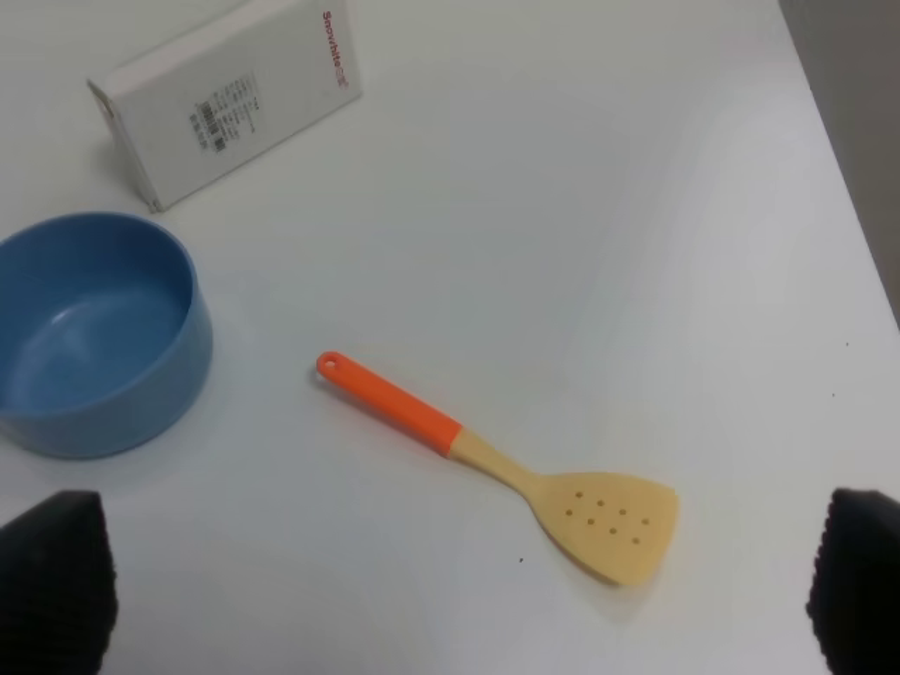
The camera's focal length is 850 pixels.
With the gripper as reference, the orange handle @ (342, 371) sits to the left.
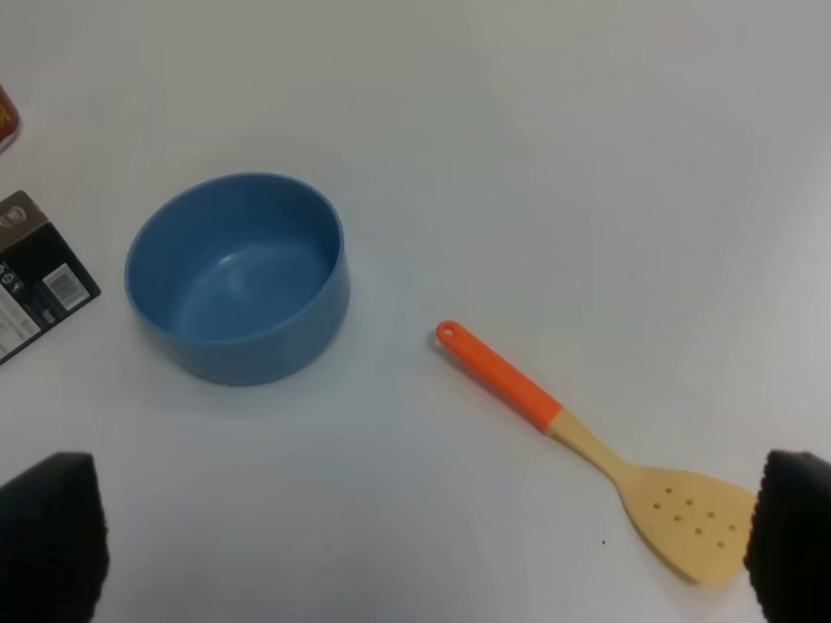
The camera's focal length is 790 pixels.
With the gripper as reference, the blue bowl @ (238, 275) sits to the left.
